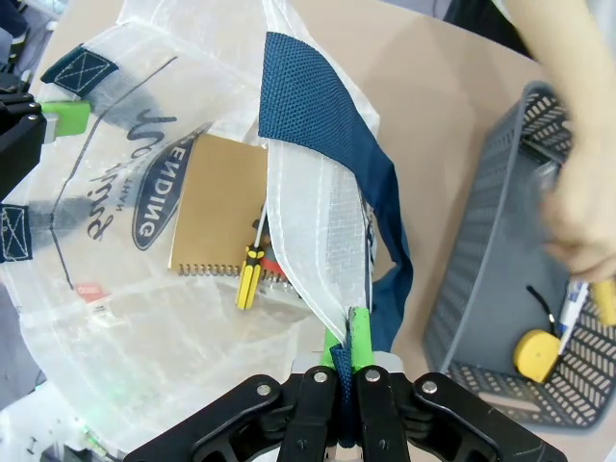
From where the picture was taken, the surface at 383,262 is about 37.2 cm away.
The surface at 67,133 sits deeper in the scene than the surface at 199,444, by 10.7 cm.
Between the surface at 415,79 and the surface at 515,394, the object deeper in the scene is the surface at 415,79.
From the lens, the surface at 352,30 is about 38.2 cm away.
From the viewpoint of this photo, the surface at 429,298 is 38.7 cm away.
